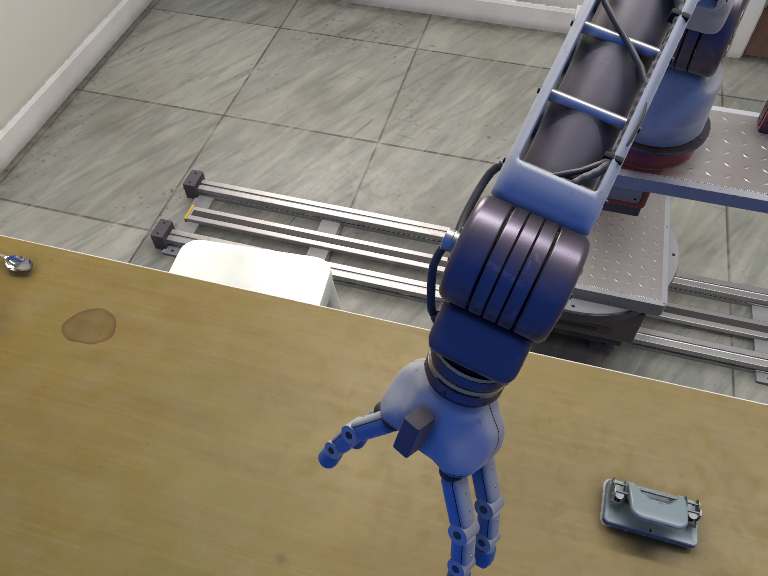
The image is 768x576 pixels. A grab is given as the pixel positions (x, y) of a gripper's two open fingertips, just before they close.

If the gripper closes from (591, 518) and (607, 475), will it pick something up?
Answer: No

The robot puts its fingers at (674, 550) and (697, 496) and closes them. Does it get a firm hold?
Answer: Yes

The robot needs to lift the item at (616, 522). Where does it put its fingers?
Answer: [[639, 542], [655, 498]]

